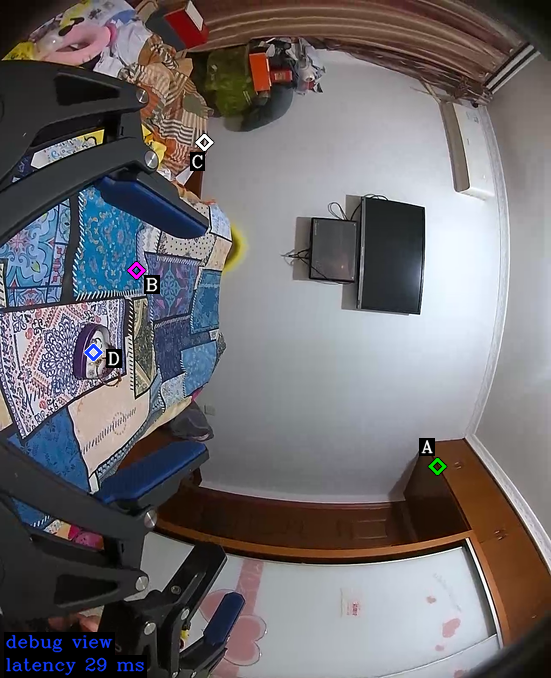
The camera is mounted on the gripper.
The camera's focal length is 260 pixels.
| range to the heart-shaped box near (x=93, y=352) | 0.38 meters |
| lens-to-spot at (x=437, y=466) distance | 1.50 meters |
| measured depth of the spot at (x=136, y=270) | 0.56 meters |
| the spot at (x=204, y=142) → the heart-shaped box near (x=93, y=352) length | 1.08 meters |
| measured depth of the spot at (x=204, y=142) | 0.92 meters |
